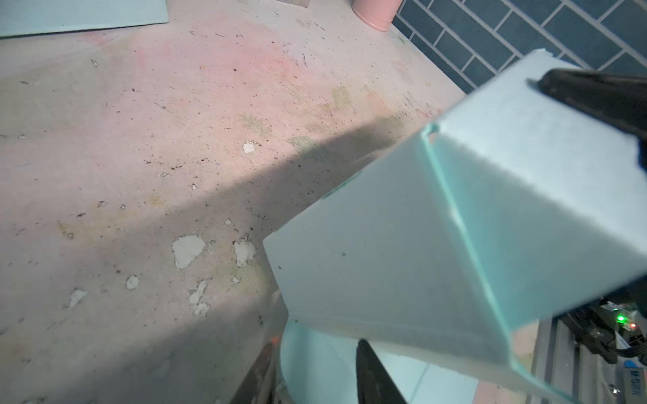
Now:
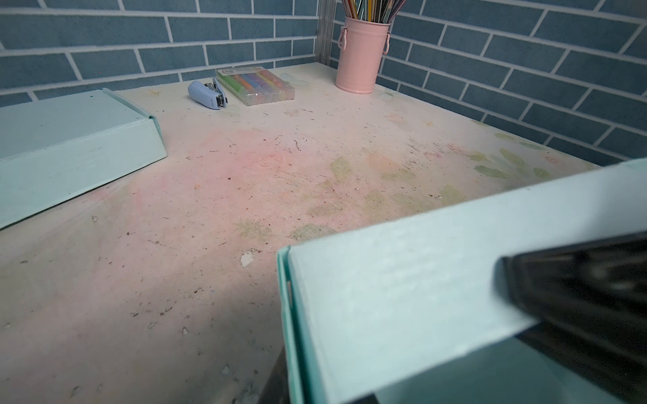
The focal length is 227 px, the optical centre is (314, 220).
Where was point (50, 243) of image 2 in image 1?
[46, 72]
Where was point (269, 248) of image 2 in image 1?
[268, 145]
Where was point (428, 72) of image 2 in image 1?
[443, 29]
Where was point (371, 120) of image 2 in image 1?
[378, 61]
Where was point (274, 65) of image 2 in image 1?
out of view
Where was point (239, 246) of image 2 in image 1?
[242, 135]
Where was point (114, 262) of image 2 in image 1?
[122, 112]
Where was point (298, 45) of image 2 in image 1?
out of view
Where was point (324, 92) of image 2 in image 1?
[338, 12]
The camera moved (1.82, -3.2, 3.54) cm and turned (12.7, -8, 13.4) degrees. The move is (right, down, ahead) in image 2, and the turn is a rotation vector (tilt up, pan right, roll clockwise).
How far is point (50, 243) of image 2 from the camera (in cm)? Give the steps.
Match in image 1: (46, 72)
Lens distortion: small, but non-square pixels can throw off triangulation
Depth by eye ≈ 17.6 cm
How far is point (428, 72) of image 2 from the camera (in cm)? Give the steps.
Match in image 1: (443, 29)
Lens distortion: small, but non-square pixels can throw off triangulation
Depth by eye ≈ 56.0 cm
